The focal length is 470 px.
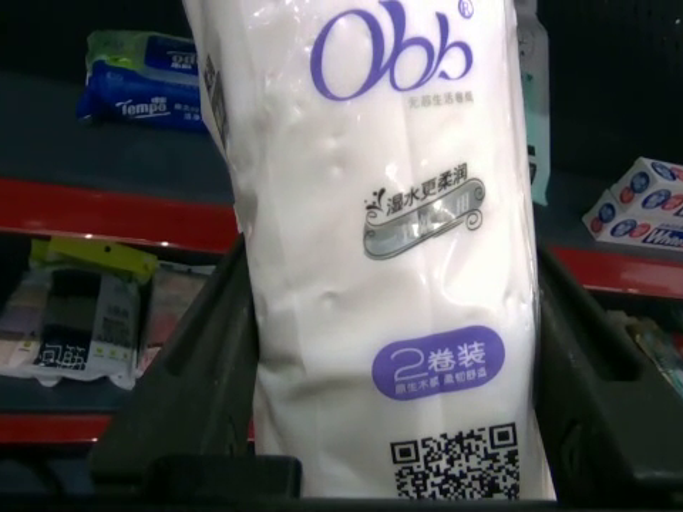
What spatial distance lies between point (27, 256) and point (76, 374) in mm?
216

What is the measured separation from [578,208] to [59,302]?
2.271 ft

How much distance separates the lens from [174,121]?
413 millimetres

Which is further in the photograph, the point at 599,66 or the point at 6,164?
the point at 599,66

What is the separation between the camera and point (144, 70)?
0.40 m

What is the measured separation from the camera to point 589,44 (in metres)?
0.60

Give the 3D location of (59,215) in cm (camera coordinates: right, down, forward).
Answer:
(-20.8, -3.0, 34.7)

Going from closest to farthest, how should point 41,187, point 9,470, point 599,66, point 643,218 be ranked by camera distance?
point 41,187 → point 643,218 → point 599,66 → point 9,470

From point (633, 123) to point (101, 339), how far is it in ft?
2.62

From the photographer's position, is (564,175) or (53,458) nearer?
(564,175)

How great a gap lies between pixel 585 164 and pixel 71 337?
720mm

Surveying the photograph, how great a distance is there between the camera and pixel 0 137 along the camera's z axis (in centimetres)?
35.9

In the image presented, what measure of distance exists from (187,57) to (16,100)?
143 mm

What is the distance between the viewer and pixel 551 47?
588mm

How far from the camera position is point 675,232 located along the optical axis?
0.49 m

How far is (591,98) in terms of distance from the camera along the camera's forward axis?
2.034ft

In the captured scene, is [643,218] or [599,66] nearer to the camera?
[643,218]

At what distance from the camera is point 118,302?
2.346 ft

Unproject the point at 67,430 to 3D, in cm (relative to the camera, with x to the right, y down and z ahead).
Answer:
(-36.9, 23.5, 63.7)

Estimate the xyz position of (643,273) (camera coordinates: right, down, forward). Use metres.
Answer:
(0.324, 0.019, 0.503)

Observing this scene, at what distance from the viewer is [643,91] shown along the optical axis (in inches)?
24.97

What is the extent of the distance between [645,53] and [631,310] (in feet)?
2.07

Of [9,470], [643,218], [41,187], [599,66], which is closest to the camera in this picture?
[41,187]
